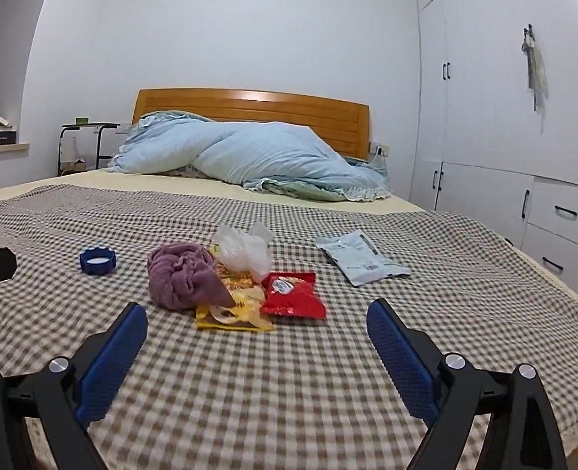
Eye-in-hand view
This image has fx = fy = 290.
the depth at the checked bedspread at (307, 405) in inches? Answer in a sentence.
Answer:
The z-distance from the camera to the checked bedspread at (307, 405) is 7.3 inches.
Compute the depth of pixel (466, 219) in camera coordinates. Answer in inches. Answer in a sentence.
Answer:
Relative to the camera, pixel (466, 219) sits at a depth of 27.2 inches.
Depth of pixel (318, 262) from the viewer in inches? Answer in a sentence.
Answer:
In camera coordinates, pixel (318, 262) has a depth of 19.1 inches.
